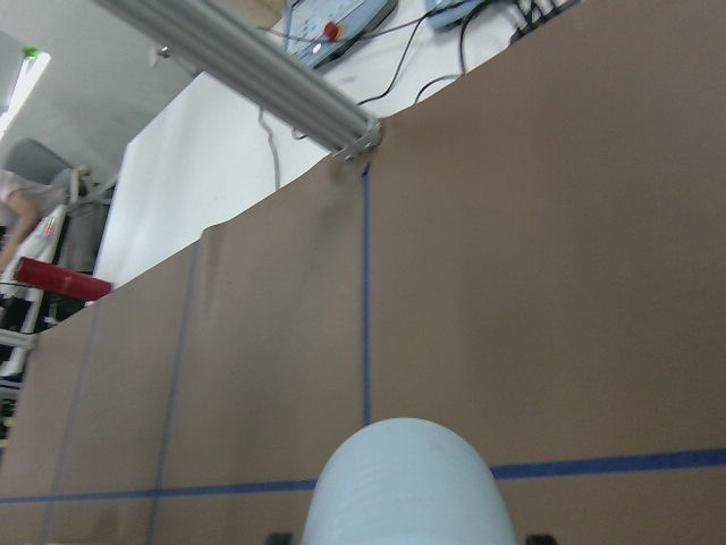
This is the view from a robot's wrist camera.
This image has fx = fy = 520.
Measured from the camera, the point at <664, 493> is 12.8 inches away.
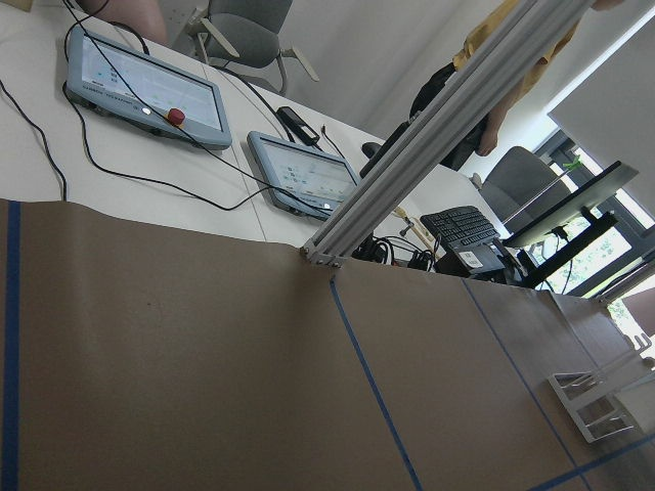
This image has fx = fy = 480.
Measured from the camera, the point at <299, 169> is 41.2 inches away.
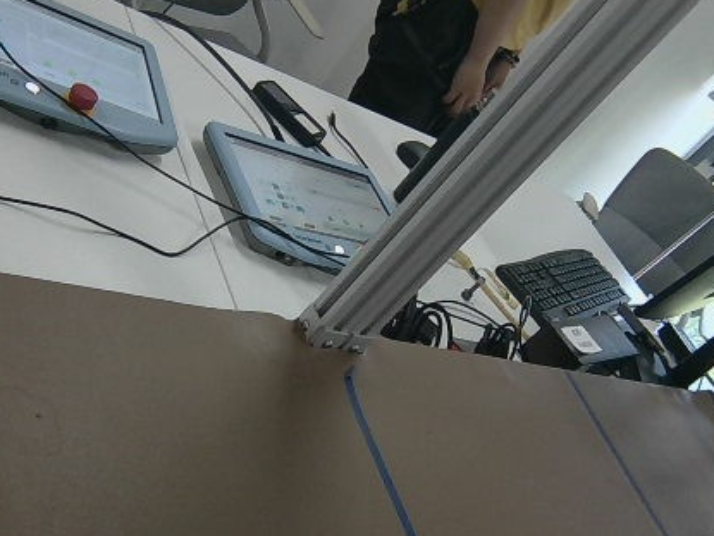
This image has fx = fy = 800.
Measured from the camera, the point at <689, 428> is 43.9 inches away.
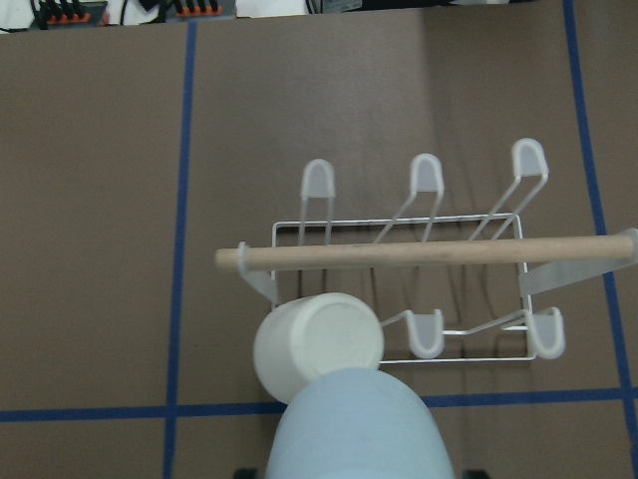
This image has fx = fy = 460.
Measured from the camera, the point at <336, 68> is 18.8 inches away.
